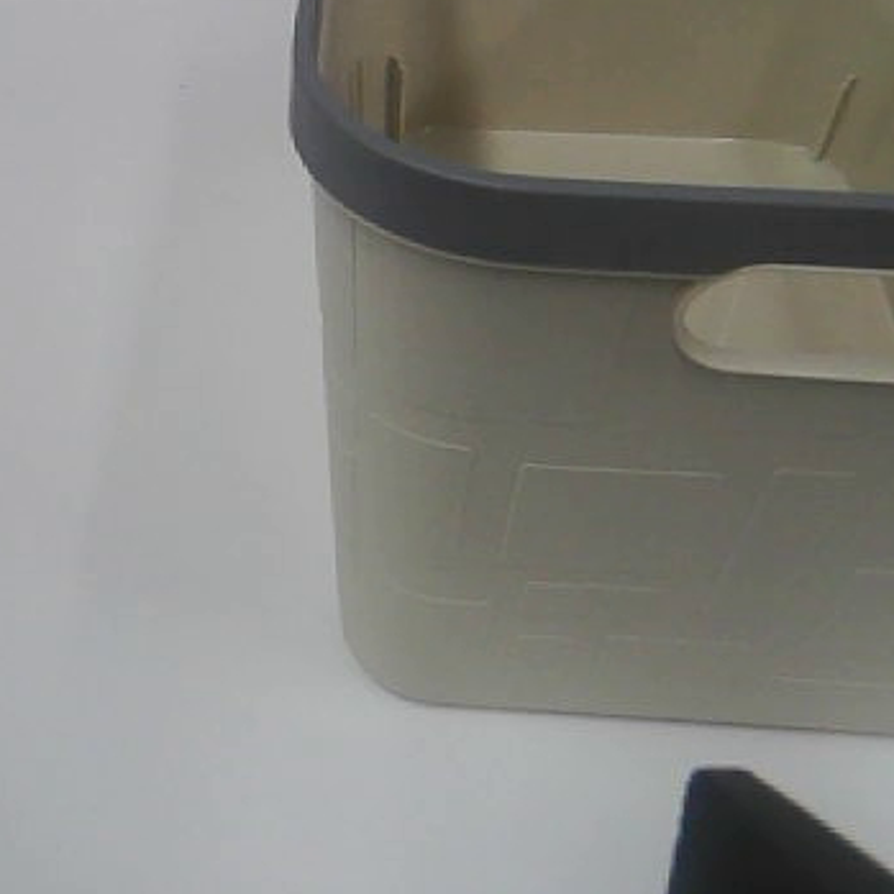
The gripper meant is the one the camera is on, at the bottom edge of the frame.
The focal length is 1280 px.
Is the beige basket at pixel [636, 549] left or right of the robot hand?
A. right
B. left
A. right
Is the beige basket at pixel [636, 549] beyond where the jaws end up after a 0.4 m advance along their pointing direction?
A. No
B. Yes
A. No
